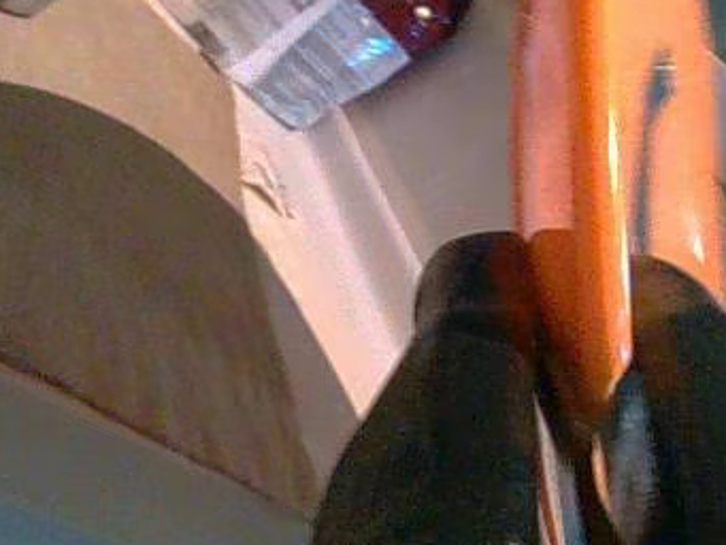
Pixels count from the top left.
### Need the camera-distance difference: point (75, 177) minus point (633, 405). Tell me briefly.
23.1 centimeters farther.

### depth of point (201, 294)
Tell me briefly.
Close to 32.8 centimeters.

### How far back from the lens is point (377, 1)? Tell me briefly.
Maybe 55.3 centimeters.

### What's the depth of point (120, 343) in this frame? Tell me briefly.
About 25.5 centimeters.

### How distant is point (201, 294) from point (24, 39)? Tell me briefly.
My estimate is 11.0 centimeters.

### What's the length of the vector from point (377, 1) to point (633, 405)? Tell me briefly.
52.1 centimeters or so.

